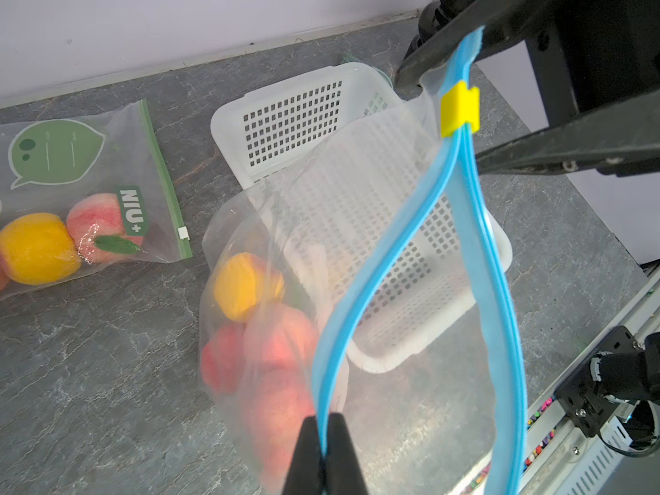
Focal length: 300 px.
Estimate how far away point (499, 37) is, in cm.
12.9
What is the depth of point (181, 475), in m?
0.326
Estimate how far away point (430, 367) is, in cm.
42.3
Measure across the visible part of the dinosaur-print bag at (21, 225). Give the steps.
True span: about 20.2 cm
Edges: (0, 125), (35, 288)
Apparent span = sqrt((35 - 0)^2 + (288 - 125)^2) = 167 px
